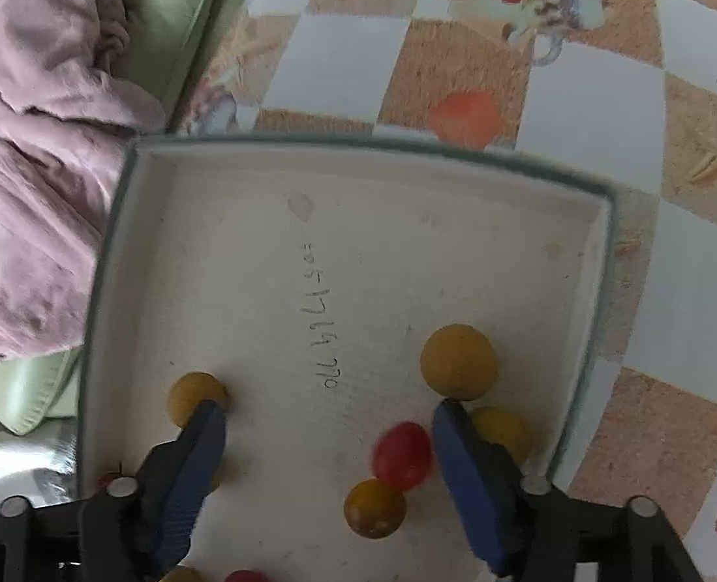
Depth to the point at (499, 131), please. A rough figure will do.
15 cm
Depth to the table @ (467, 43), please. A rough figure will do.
16 cm
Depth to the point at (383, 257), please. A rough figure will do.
15 cm
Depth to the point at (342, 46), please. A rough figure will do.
18 cm
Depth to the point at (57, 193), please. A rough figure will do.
37 cm
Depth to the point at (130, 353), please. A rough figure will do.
19 cm
